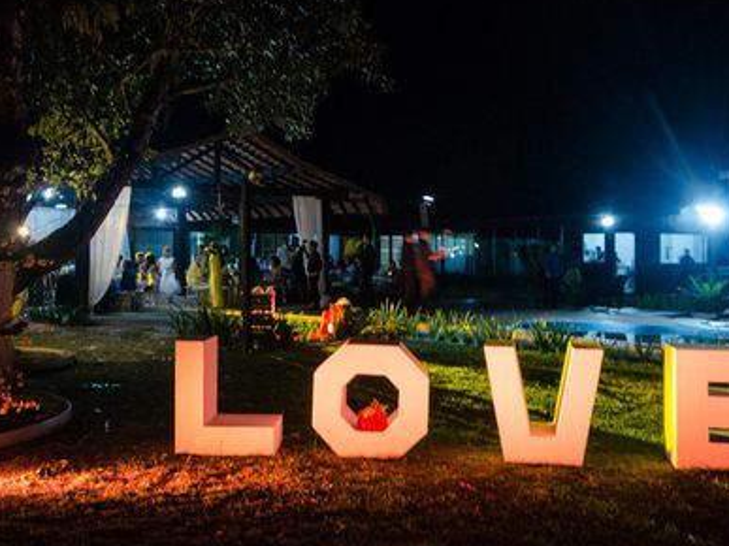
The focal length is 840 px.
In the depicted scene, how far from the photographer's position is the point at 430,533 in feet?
16.9

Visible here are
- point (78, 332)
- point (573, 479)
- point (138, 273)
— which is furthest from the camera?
point (138, 273)

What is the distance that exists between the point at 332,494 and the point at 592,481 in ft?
6.41

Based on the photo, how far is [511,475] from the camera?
6.47m

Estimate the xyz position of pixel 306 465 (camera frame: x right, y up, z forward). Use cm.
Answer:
(-46, -150, 668)

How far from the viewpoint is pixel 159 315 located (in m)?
20.9

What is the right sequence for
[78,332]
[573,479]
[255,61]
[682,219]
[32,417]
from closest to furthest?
[573,479] → [32,417] → [255,61] → [78,332] → [682,219]

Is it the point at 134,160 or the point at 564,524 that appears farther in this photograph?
the point at 134,160

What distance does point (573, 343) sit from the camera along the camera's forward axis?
6.84 m

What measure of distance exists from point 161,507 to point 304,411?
335cm

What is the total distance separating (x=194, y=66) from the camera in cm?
1176

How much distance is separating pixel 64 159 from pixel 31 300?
34.6 feet

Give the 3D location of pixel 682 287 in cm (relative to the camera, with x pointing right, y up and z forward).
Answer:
(994, -42, 2652)

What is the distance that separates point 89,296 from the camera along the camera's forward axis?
19.2m

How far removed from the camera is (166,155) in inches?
746

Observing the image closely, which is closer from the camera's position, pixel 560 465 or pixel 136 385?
pixel 560 465

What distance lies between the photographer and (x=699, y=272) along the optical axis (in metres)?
26.6

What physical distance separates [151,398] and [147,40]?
173 inches

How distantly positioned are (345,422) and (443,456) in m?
0.86

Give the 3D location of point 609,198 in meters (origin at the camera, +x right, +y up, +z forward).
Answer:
(8.11, 2.48, 27.87)

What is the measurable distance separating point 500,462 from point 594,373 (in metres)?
1.03

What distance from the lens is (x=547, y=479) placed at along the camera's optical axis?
20.9 ft

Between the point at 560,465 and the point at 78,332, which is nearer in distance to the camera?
the point at 560,465
